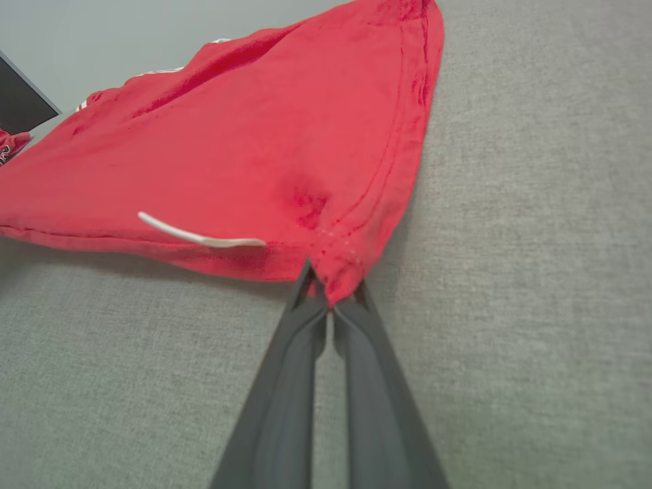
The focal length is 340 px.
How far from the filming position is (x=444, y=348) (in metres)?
0.114

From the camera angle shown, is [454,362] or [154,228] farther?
[154,228]

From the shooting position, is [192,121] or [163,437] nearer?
[163,437]

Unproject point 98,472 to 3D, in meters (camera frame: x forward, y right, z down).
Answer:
(0.137, -0.096, 0.096)

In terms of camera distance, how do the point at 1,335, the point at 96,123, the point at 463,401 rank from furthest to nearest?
the point at 96,123 → the point at 1,335 → the point at 463,401

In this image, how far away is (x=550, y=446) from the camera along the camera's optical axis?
0.298 ft

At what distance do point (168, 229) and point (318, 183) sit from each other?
8.2 cm

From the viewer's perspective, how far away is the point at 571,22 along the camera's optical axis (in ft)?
0.647

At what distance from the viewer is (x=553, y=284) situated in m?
0.113

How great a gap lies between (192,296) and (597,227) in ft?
0.579

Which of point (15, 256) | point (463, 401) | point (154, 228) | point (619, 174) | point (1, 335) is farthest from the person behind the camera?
point (15, 256)

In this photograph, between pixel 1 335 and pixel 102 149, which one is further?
pixel 102 149

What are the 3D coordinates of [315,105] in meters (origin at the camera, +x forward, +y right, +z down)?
(0.213, -0.007, -0.090)

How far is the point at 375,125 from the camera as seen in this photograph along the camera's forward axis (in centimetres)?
18.1

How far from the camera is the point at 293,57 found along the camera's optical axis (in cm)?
26.1

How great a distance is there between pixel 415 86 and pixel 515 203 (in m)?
0.103

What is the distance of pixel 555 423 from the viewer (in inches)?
3.67

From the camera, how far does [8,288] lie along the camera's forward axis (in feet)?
0.770

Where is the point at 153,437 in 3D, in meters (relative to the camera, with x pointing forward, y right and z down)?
(0.136, -0.071, 0.080)

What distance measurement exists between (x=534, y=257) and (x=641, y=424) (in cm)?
5.8

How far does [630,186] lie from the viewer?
4.78 inches

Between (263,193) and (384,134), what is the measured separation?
7.2 centimetres

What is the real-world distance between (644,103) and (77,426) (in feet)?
0.988
